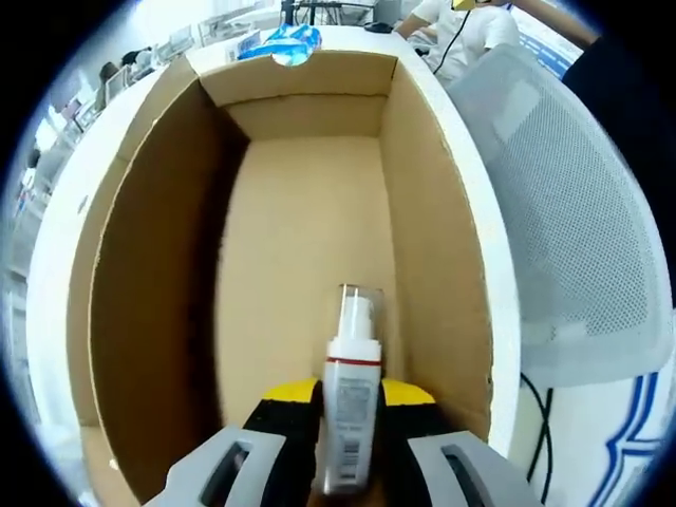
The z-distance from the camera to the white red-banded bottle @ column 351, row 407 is 9.2 centimeters.
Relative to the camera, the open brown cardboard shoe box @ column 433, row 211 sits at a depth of 9.6 centimeters.
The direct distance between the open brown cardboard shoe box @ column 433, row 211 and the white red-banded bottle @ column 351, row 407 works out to 9.9 centimeters.
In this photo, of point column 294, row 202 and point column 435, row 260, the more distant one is point column 294, row 202.
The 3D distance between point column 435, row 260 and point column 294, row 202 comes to 11.4 centimeters.
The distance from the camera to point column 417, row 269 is 11.9 centimeters.
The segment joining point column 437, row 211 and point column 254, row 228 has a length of 12.5 centimeters.
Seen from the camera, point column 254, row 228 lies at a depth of 15.2 centimeters.
